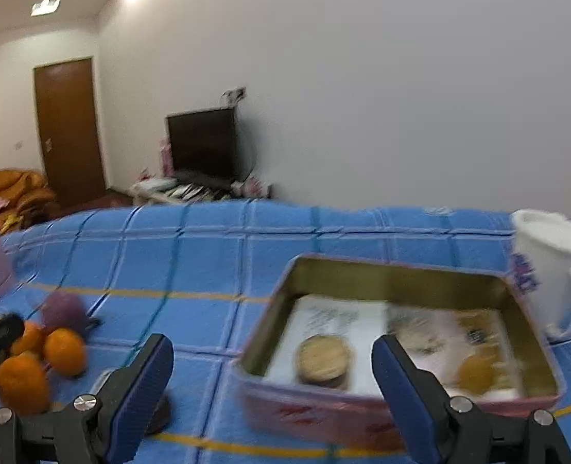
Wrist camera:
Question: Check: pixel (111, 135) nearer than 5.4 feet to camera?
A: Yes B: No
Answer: B

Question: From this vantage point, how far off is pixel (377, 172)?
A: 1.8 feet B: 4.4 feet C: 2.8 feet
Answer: B

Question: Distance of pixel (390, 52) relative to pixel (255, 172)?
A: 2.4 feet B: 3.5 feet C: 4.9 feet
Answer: B

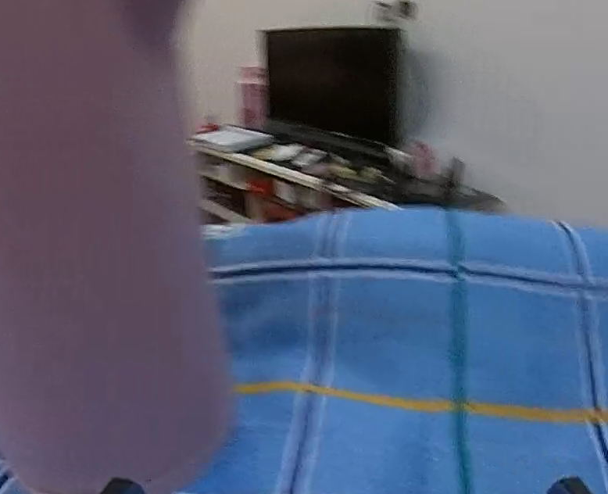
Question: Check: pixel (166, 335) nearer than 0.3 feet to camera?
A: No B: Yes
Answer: A

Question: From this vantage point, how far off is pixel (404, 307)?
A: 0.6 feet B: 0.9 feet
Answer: B

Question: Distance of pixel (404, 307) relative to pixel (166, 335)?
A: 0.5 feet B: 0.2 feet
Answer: A

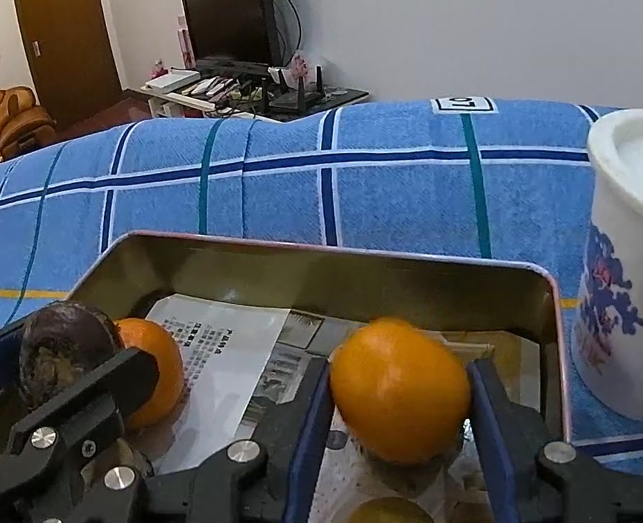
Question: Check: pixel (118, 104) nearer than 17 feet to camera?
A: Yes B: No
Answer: A

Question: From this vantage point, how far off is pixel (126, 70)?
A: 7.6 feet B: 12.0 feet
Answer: B

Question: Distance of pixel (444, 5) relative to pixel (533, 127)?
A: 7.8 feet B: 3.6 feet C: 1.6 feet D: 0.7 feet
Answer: B

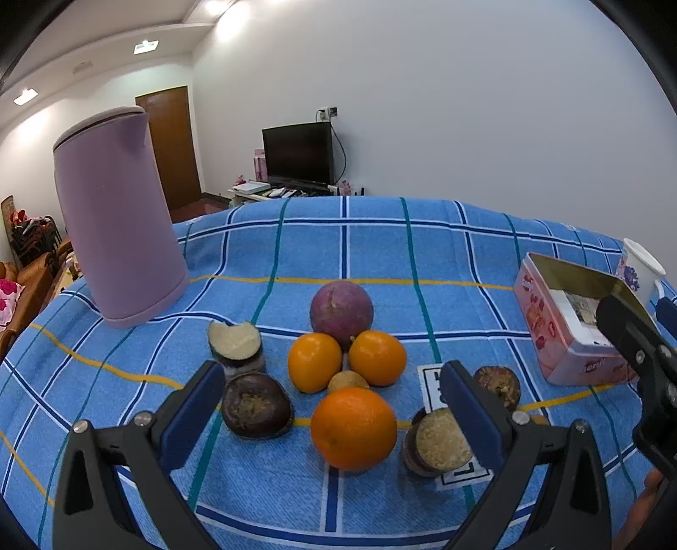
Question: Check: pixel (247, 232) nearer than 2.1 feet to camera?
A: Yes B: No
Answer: A

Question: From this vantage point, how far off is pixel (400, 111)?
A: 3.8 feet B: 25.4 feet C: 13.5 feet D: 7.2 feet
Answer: A

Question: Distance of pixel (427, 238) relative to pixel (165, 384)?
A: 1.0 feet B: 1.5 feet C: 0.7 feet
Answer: A

